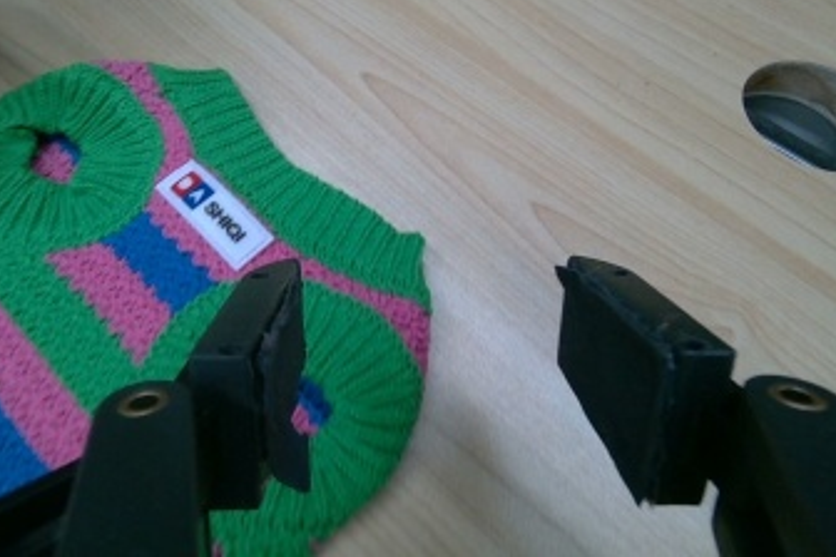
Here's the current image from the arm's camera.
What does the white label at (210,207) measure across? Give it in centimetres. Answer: 1.4 cm
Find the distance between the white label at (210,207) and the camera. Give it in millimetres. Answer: 156 mm
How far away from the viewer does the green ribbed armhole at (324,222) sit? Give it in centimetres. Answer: 15.7 cm
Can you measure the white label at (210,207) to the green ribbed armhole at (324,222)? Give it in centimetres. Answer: 3.3 cm
